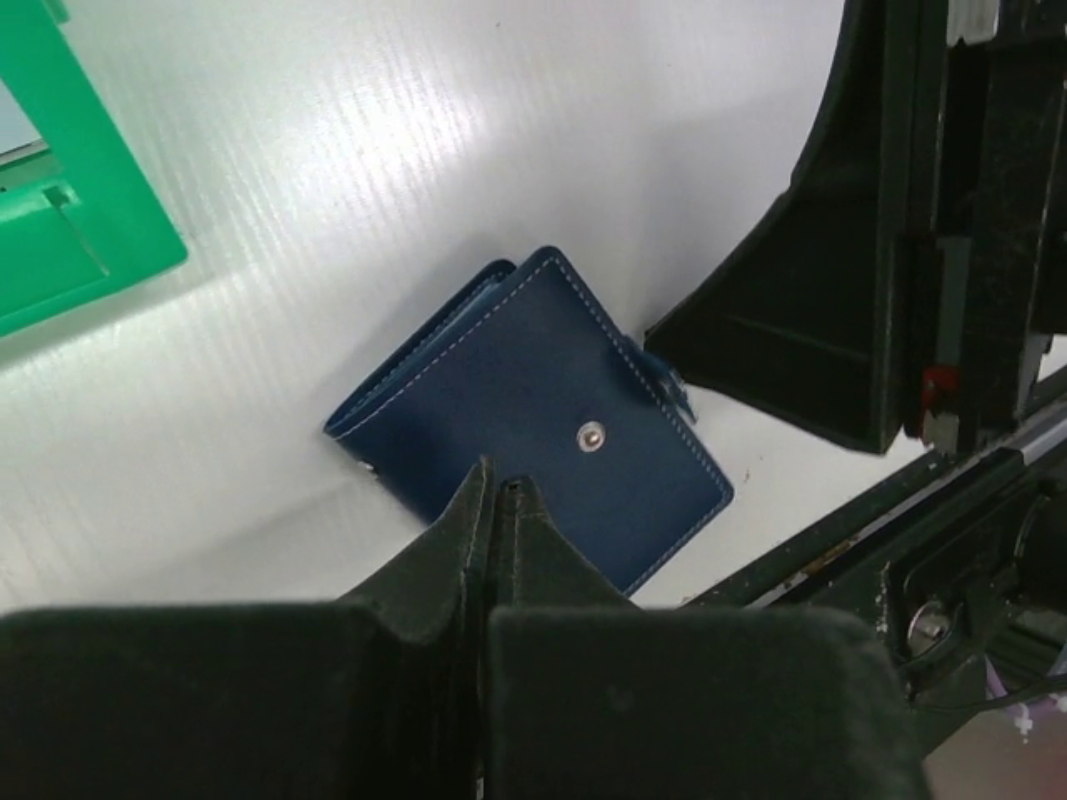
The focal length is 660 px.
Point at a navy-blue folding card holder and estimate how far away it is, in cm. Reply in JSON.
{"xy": [520, 375], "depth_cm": 18.1}
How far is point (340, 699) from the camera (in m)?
0.037
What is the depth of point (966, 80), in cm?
11.2
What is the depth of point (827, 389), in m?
0.165
